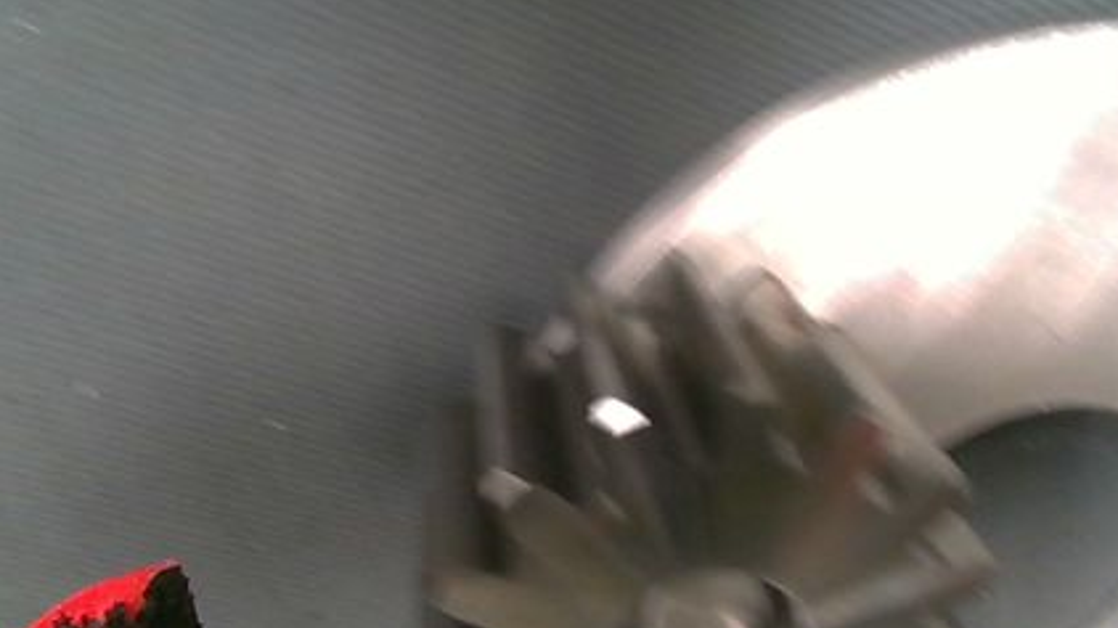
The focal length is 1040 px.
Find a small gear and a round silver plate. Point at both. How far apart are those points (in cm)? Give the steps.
Small gear: at (706, 549), depth ≈ 8.1 cm
Round silver plate: at (1047, 221), depth ≈ 10.7 cm
Offset across the image ≈ 4.8 cm
Depth offset = 10.7 − 8.1 = 2.6 cm
Straight-line distance = √(offset across the image² + depth offset²) = √(4.8² + 2.6²) = 5.5 cm
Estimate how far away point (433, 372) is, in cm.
11.3
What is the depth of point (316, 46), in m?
0.096
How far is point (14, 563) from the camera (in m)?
0.116
